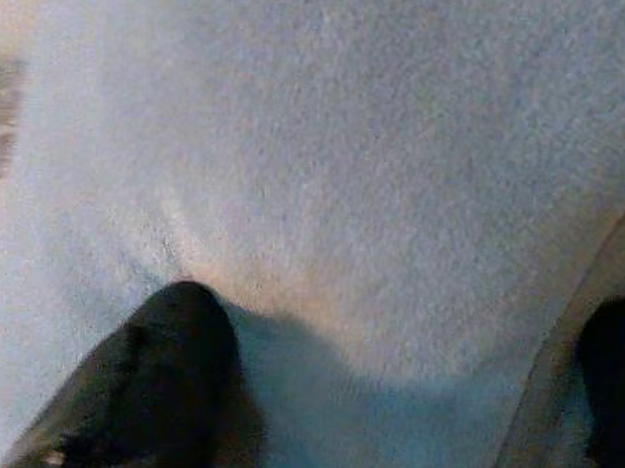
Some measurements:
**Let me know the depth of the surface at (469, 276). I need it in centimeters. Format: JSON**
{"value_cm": 6.7}

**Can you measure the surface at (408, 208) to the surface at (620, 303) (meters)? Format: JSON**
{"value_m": 0.039}

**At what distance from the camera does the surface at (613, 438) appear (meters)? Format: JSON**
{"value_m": 0.078}

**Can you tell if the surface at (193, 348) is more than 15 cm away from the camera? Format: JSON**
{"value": false}

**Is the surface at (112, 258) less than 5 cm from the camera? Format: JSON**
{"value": false}

